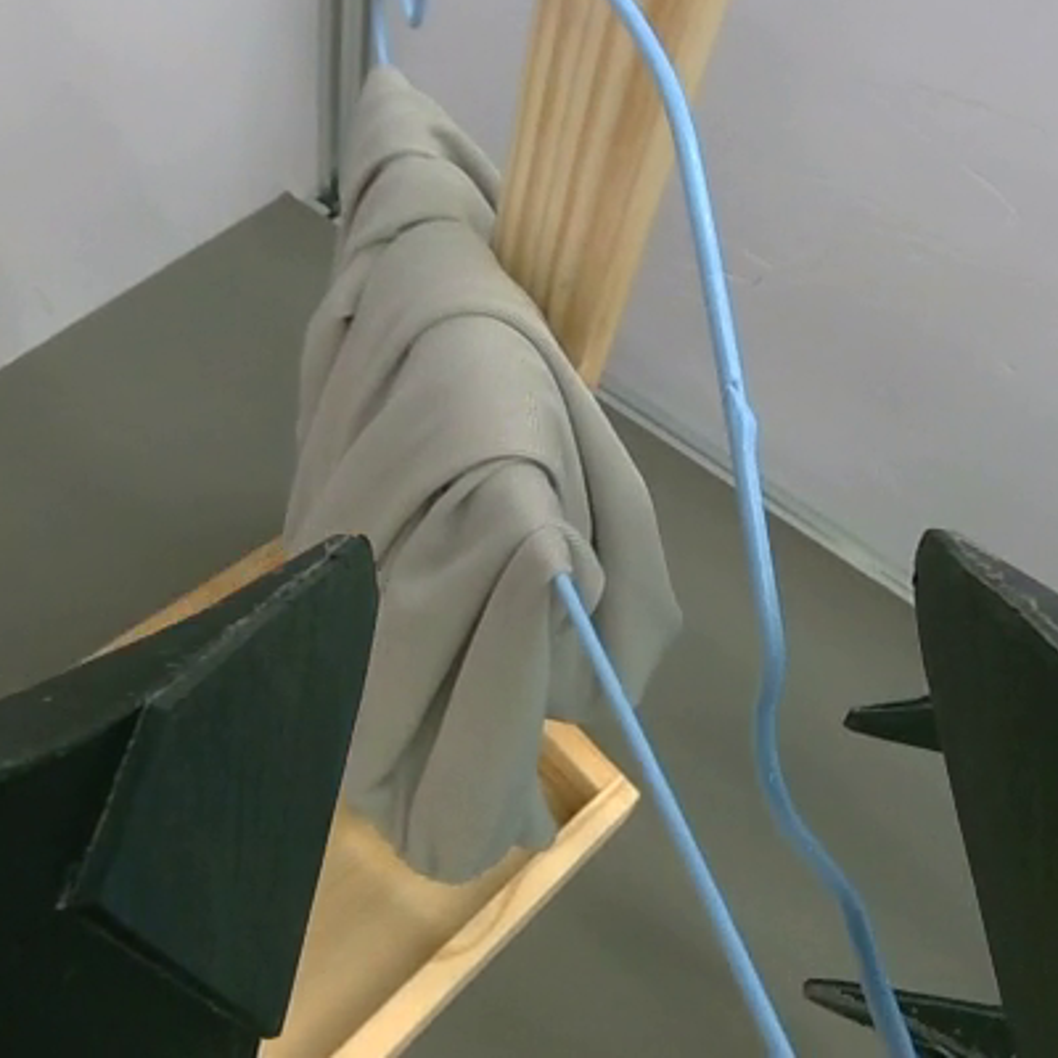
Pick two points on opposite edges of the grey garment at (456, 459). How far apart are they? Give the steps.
Actual size ≈ 28.5 cm
Edges: (370, 77), (544, 845)
Size in the image = √((544 − 370)² + (845 − 77)²) = 787 px
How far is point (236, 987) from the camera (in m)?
0.102
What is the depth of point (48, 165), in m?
0.598
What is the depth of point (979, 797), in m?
0.121
